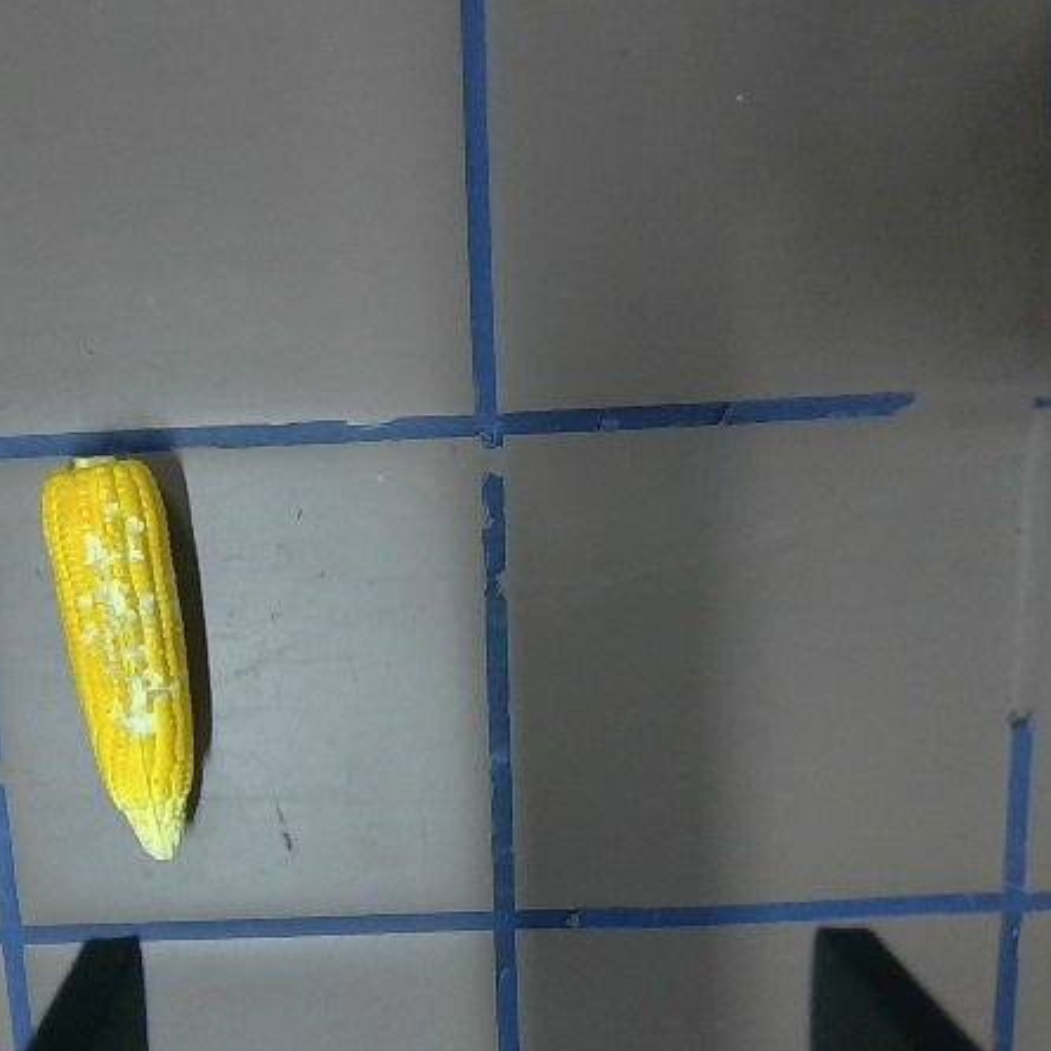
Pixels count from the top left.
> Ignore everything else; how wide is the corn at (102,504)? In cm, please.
4.6 centimetres.
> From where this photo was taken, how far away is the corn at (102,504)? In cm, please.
44.4 centimetres.
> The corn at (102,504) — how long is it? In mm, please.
180 millimetres.
